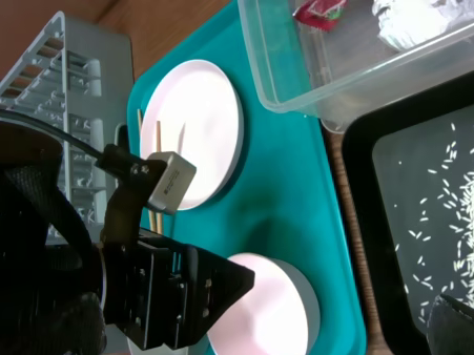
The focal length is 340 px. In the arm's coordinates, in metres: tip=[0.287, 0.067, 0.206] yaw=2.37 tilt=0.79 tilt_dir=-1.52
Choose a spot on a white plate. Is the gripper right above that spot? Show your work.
White plate: pixel (193, 100)
Going straight down, the gripper lands at: (426, 249)
Gap right in the picture ≈ -0.268 m
Gap up in the picture ≈ 0.173 m
Picture right, in the arm's axes = (cos(yaw), sin(yaw)) = (cos(2.37), sin(2.37)) = (-0.717, 0.697)
Picture up, in the arm's axes = (-sin(yaw), cos(yaw)) = (-0.697, -0.717)
Move = gap right × picture right + gap up × picture up = -0.268 × (-0.717, 0.697) + 0.173 × (-0.697, -0.717) = (0.072, -0.311) m
New position = tip + move = (0.287, 0.067) + (0.072, -0.311) = (0.359, -0.244) m
Length of the move = √(0.072² + (-0.311)²) = 0.319 m
Lined up (within 0.02 m)? 0.319 ≥ 0.02, so no
